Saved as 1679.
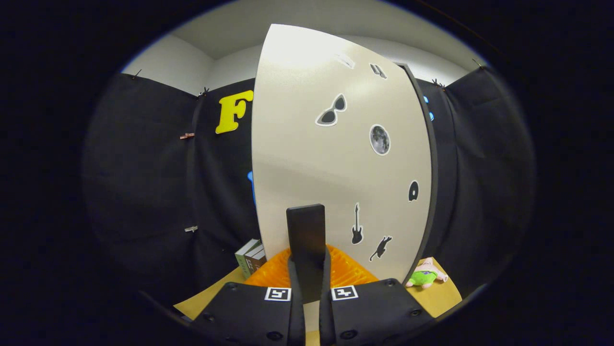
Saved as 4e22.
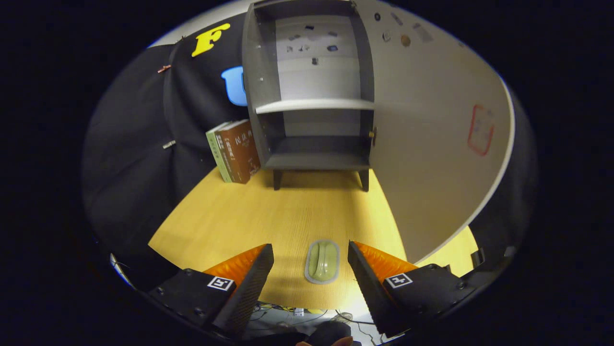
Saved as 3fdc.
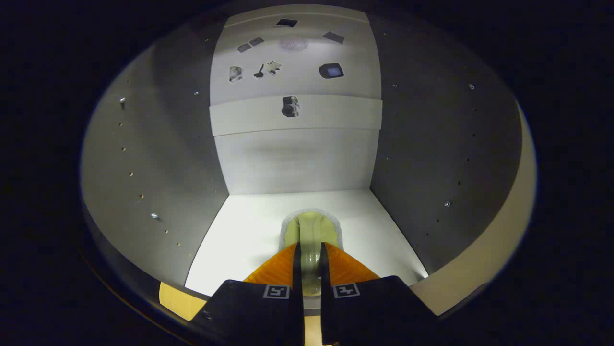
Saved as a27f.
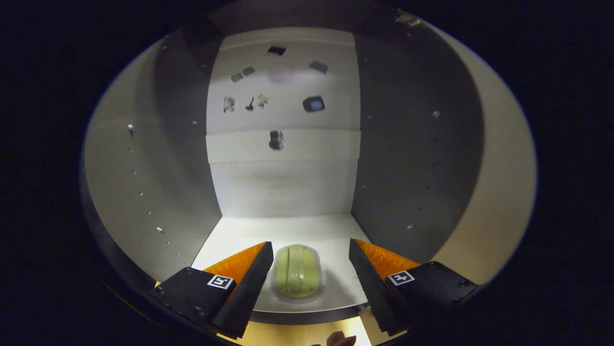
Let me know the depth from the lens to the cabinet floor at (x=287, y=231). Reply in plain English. About 317 mm from the camera.
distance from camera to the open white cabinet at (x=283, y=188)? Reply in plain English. Depth: 343 mm.
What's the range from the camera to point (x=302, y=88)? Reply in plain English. 273 mm, roughly.
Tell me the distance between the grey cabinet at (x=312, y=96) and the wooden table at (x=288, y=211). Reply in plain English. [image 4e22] It comes to 541 mm.
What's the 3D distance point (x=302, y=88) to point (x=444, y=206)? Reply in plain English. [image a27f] About 329 mm, straight-line.
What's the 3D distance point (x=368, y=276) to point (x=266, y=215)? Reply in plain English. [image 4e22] They're about 384 mm apart.
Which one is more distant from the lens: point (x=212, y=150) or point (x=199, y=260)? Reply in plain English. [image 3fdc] That's point (x=212, y=150).
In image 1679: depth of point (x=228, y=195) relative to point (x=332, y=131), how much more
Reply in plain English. Around 609 mm deeper.
